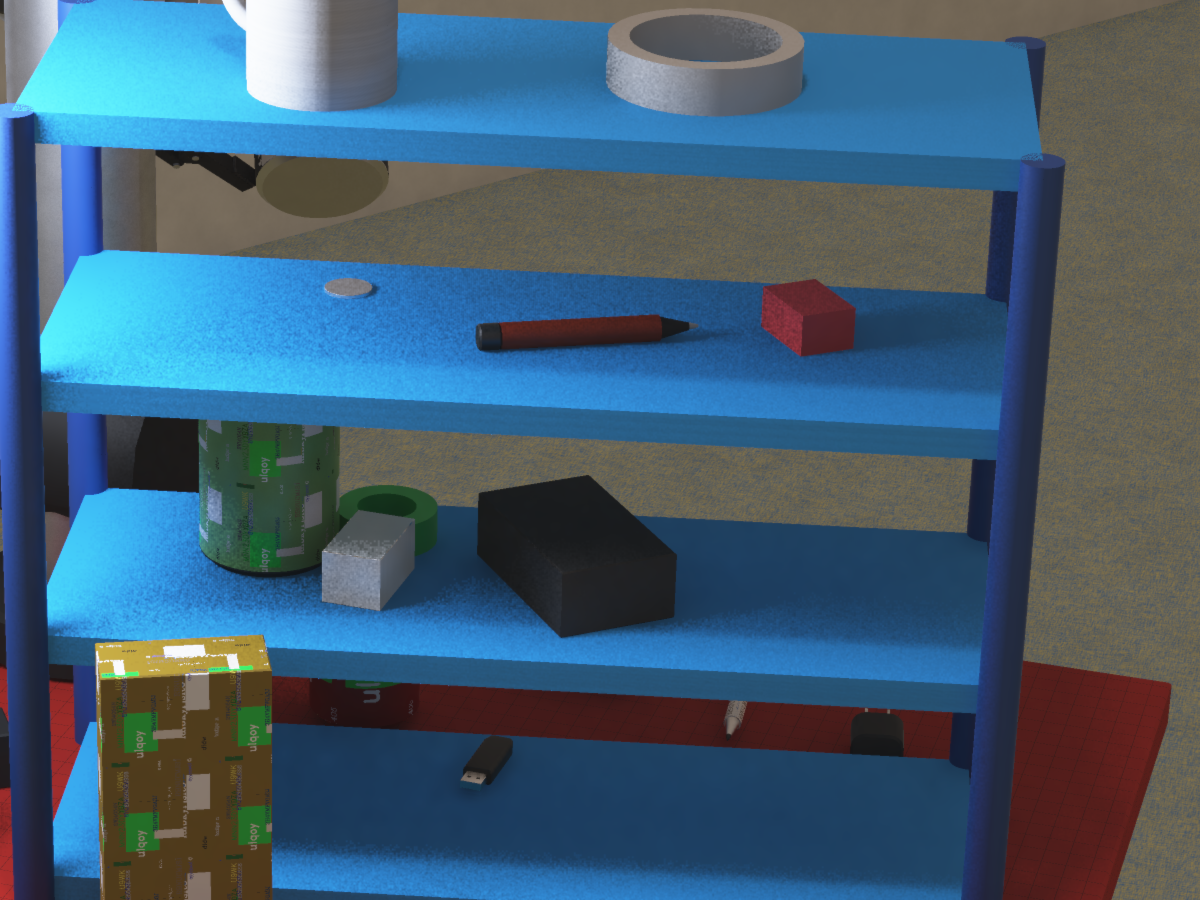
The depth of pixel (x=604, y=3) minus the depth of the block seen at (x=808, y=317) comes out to 3.69 metres.
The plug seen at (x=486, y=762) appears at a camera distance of 2.17 metres.
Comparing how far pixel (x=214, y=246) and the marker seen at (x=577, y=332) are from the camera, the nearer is the marker seen at (x=577, y=332).
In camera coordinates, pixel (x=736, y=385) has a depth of 1.97 metres.
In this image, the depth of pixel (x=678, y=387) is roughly 1.96 metres.
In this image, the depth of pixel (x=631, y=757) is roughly 2.20 metres.
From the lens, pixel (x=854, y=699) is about 1.99 metres away.
